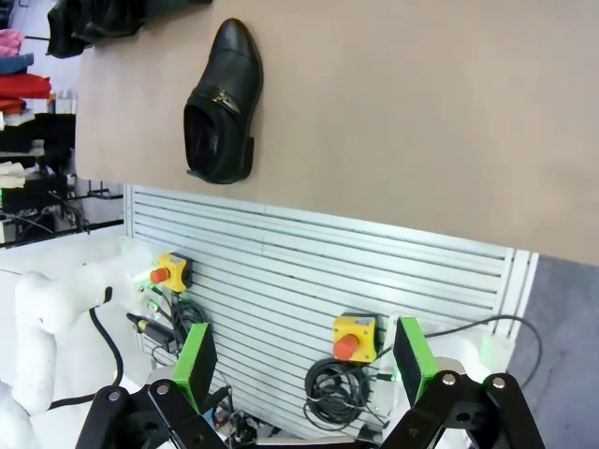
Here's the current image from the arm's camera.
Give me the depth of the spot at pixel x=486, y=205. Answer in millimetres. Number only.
380
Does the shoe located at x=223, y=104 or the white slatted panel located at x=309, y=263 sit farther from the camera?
white slatted panel
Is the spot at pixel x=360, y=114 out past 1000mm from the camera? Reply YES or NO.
NO
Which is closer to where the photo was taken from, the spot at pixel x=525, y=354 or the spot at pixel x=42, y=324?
spot at pixel x=42, y=324
